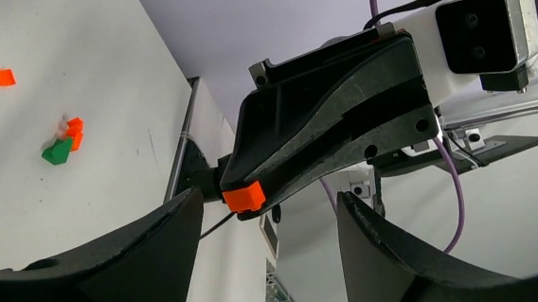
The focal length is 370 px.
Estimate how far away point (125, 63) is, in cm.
58.5
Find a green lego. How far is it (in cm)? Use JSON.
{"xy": [58, 153], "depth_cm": 40.0}
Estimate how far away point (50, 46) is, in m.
0.440
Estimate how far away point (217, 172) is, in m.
0.673
